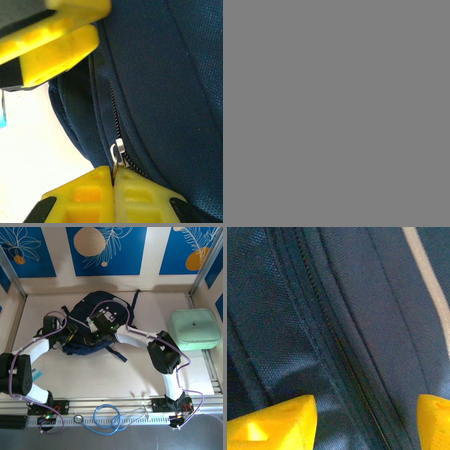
The forward offset of the navy fabric at [352, 301] from the gripper's fingertips along the gripper's pointing direction is 16 mm.
For the fingers to point right at the navy fabric at [352, 301], the wrist-cam view says move up.
The lateral move that lines the hand up with the navy fabric at [352, 301] is 6 mm left.
